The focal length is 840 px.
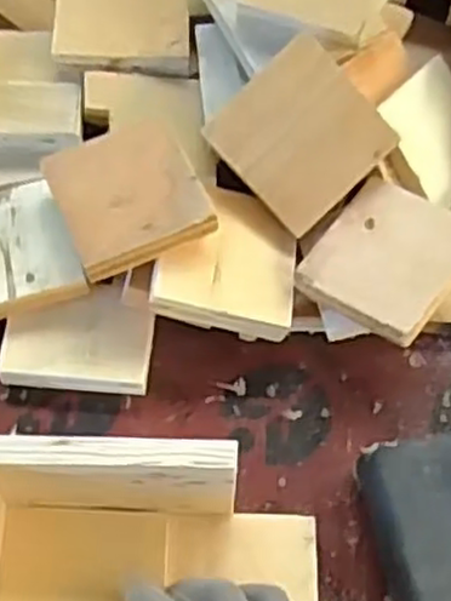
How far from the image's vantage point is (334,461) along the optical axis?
509mm

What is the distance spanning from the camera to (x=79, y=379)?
1.708ft

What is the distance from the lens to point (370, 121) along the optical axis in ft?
1.749

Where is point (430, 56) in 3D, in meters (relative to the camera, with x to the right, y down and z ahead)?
(0.145, -0.170, 0.614)

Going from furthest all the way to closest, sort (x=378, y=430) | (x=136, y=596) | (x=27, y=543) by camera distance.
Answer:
(x=378, y=430) → (x=27, y=543) → (x=136, y=596)

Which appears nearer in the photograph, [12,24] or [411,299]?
[411,299]

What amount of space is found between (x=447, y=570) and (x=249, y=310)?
19.0cm

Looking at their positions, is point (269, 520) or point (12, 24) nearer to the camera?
point (269, 520)

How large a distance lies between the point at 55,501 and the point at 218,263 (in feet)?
0.568

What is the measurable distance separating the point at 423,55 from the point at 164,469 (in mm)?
369

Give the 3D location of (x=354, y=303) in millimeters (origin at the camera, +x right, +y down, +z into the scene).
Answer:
(77, 2, 504)

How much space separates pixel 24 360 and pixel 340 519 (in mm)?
217

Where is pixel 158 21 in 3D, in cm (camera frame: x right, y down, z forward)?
(-4.5, -18.5, 59.0)

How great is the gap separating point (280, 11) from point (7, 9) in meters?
0.212

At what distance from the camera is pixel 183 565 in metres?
0.454

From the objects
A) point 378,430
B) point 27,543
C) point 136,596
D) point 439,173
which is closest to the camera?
point 136,596

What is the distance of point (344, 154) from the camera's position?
535mm

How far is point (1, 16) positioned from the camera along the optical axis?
631 mm

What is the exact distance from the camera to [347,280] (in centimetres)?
51.1

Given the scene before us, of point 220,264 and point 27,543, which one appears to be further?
point 220,264

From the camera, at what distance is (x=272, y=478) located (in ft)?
1.648

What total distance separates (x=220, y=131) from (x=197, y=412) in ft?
0.572

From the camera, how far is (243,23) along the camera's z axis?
22.11 inches
